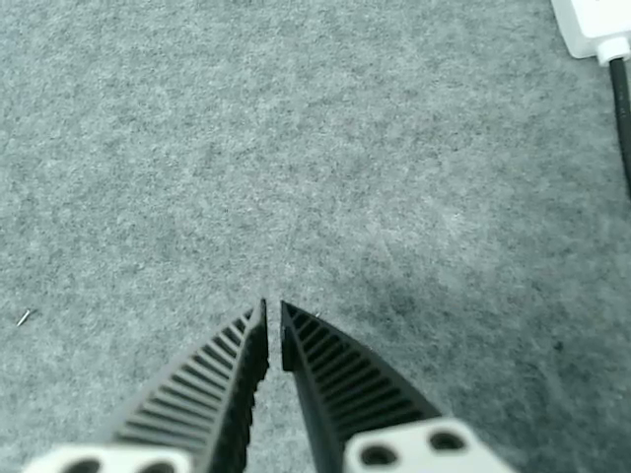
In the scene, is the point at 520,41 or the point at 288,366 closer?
the point at 288,366

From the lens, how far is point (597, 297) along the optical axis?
145mm

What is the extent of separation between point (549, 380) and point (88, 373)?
0.512 ft

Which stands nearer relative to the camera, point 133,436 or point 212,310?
point 133,436

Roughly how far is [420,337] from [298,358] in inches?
2.24

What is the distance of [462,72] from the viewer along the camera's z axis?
0.17m

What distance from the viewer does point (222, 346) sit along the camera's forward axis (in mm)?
108

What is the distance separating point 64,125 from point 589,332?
8.40 inches

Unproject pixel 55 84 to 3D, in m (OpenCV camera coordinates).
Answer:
(-0.110, -0.065, 0.198)

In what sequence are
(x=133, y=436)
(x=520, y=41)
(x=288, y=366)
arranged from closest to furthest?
(x=133, y=436), (x=288, y=366), (x=520, y=41)

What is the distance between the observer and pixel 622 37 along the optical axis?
15.7 centimetres

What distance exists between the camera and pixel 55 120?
193 millimetres

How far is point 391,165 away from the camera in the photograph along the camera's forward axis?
0.535ft

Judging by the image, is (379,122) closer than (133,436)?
No

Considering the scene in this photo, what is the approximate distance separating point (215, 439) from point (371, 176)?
10.9cm

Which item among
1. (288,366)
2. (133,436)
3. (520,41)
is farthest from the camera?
(520,41)

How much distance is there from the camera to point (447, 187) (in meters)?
0.16

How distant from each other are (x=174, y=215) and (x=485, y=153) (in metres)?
0.12

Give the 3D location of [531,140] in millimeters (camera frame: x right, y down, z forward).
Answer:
(79, -33, 158)

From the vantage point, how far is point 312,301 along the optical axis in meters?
0.16

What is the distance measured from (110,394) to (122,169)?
0.282 ft

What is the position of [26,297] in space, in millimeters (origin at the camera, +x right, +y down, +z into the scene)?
(-107, 25, 173)

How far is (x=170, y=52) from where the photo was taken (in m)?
0.19
